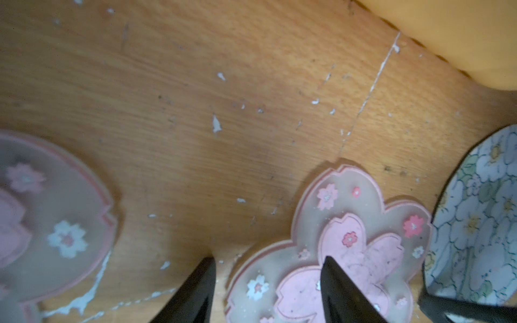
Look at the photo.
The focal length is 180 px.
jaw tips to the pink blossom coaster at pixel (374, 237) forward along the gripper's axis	2.8 cm
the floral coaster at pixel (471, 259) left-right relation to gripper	right
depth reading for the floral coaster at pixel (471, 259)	16.4 cm
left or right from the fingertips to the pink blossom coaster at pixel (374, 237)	right
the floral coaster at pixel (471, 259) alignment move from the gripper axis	right 19.2 cm, down 6.1 cm
